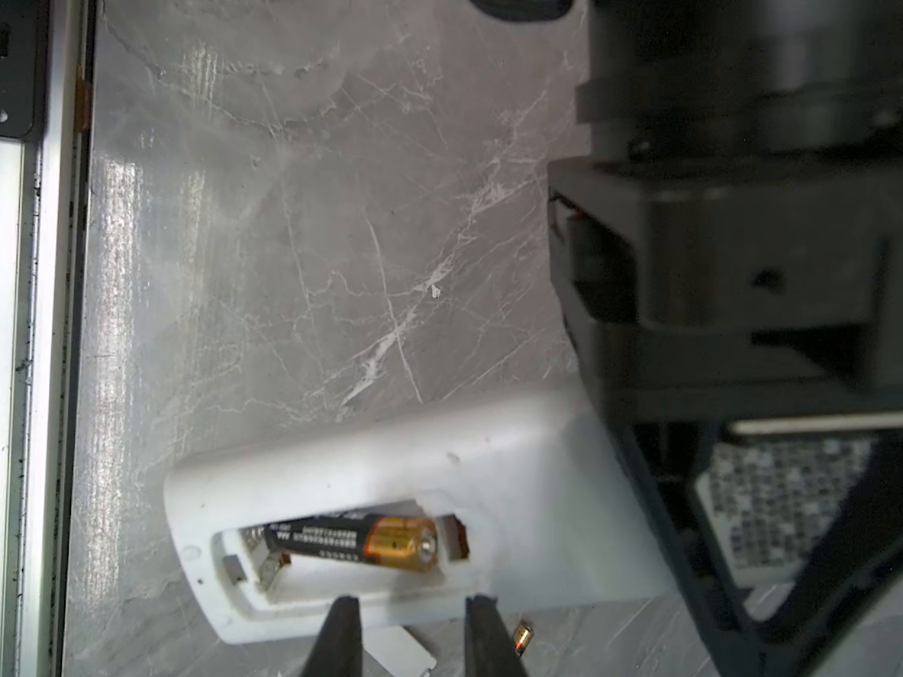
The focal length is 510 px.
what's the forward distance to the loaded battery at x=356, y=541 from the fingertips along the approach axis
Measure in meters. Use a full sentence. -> The gripper's remaining advance to be level with the loaded battery at x=356, y=541 is 0.019 meters.
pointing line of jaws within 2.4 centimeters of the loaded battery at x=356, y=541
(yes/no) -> yes
